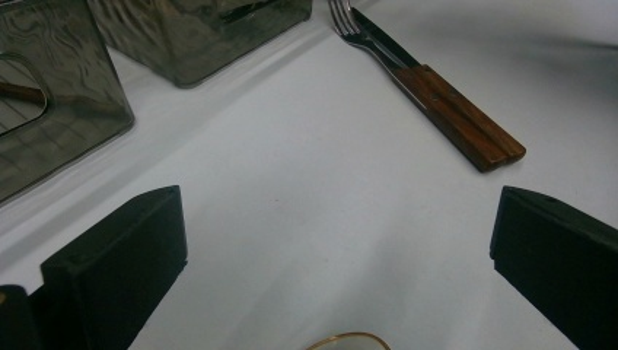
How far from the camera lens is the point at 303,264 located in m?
0.143

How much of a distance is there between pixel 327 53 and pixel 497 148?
0.144 metres

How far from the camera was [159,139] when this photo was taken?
18.1 cm

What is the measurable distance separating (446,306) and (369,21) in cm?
24.7

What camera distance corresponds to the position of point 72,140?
0.157m

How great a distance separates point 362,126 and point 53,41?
161mm

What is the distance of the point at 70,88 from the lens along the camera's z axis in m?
0.144

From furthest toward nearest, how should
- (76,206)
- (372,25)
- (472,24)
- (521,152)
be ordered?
1. (472,24)
2. (372,25)
3. (521,152)
4. (76,206)

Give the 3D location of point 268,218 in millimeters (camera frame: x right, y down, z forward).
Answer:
(-19, 22, 157)

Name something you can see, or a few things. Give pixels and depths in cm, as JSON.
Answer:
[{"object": "wooden handles", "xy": [458, 117], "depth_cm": 20.4}]

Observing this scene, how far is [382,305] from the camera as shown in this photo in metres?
0.135

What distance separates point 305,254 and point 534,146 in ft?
0.574

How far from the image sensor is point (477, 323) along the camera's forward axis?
0.135 metres

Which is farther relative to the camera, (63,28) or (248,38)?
(248,38)

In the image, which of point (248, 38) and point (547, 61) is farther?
point (547, 61)

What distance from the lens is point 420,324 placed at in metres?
0.132

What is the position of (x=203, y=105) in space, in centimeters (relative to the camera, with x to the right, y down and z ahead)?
(-6.7, -4.4, 20.2)

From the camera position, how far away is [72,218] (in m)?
0.146
